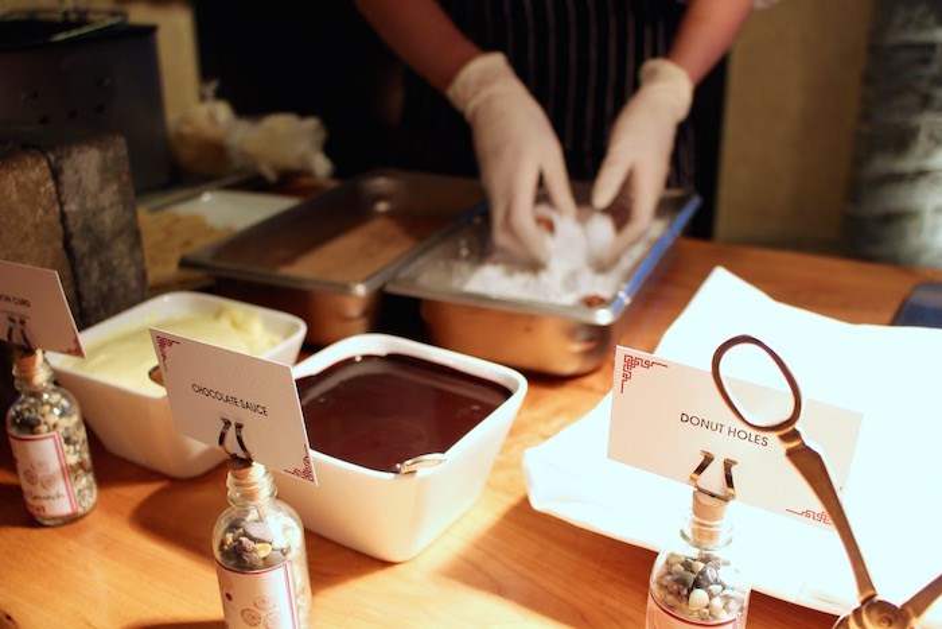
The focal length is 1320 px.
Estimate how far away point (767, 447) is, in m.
0.673
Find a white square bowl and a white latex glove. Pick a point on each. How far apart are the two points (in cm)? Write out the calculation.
White square bowl: pixel (150, 410), depth ≈ 84.9 cm
White latex glove: pixel (513, 152), depth ≈ 118.5 cm
Difference across the image ≈ 32.0 cm
Depth difference = 118.5 − 84.9 = 33.6 cm
Total distance = √(difference across the image² + depth difference²) = √(32.0² + 33.6²) = 46.4 cm
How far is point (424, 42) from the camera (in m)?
1.342
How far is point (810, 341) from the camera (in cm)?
92.5
